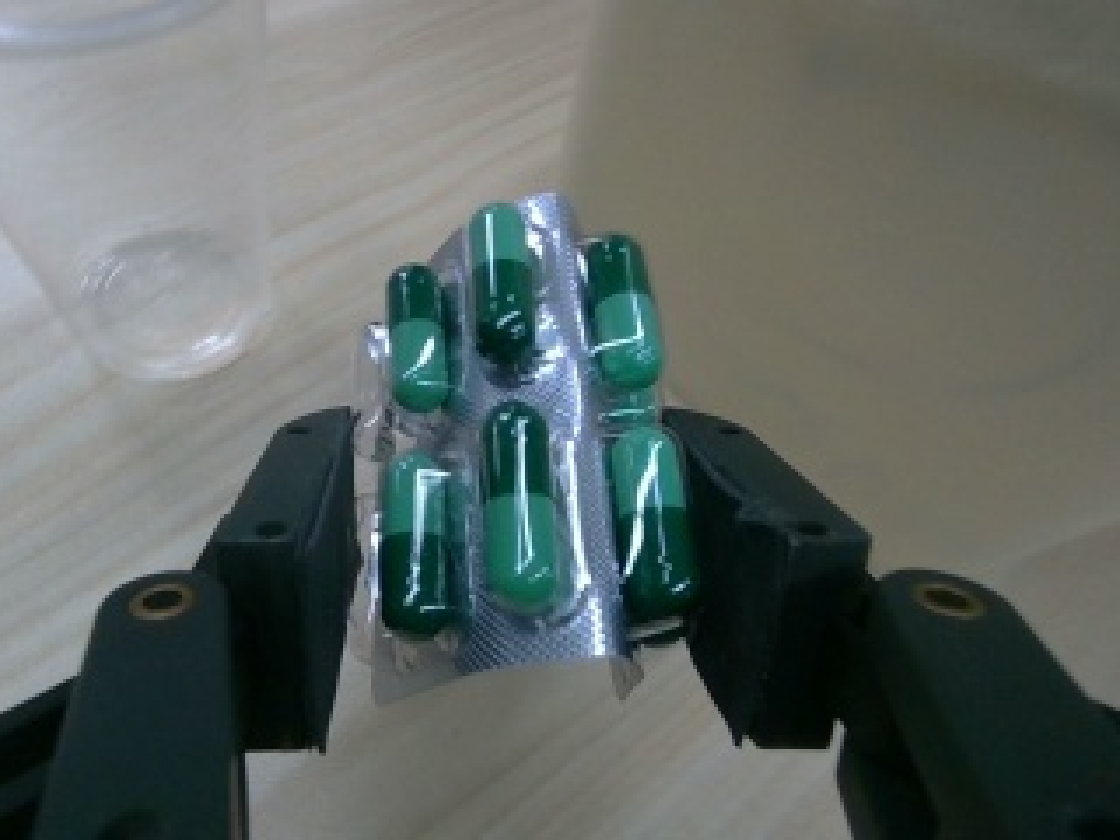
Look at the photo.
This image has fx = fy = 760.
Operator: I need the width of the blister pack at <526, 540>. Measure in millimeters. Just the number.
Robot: 39
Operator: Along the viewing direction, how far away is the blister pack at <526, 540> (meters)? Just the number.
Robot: 0.078
